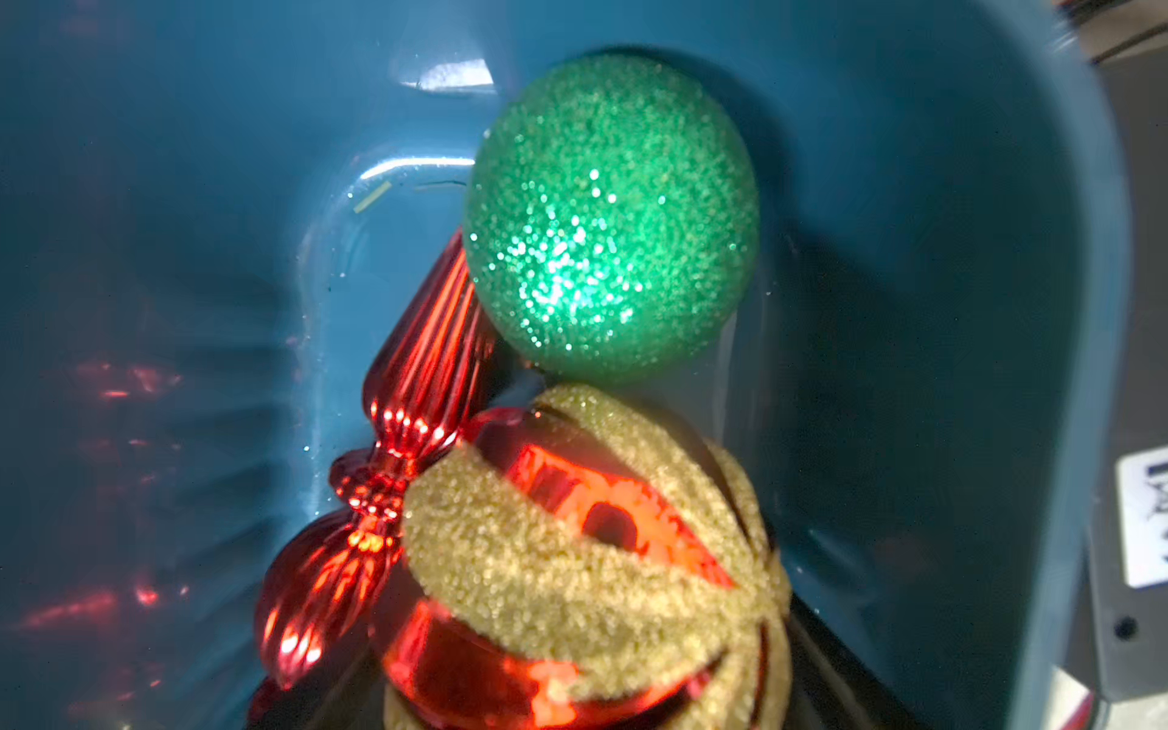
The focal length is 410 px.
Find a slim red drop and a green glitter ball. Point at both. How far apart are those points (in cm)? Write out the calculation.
Slim red drop: at (417, 391), depth ≈ 9.5 cm
Green glitter ball: at (610, 215), depth ≈ 7.1 cm
Difference across the image ≈ 5.3 cm
Depth difference = 9.5 - 7.1 = 2.4 cm
Distance = sqrt(difference across the image^2 + depth difference^2) = sqrt(5.3^2 + 2.4^2) = 5.8 cm
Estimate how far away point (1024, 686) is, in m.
0.057
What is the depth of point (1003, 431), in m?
0.060
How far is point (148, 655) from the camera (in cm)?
8.8
